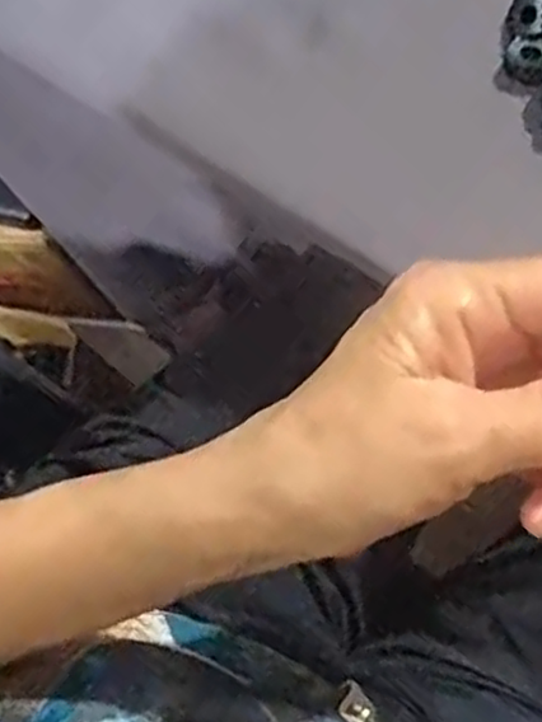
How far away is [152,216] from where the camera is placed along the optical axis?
63.8cm

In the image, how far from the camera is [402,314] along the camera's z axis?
0.209 m

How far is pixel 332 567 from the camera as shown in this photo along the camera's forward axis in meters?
0.425

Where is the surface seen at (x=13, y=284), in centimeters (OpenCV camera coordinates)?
(-21.8, -6.2, 77.4)

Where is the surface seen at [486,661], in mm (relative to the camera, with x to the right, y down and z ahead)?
(107, 149, 406)

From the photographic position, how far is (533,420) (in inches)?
7.98

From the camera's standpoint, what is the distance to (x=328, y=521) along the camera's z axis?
0.693 feet

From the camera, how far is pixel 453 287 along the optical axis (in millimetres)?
210

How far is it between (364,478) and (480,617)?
0.870ft

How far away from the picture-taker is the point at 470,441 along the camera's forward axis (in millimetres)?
195

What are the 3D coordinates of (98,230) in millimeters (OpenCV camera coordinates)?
(-122, -91, 650)

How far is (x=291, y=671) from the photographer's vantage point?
13.20 inches

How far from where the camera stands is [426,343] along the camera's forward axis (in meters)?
0.206
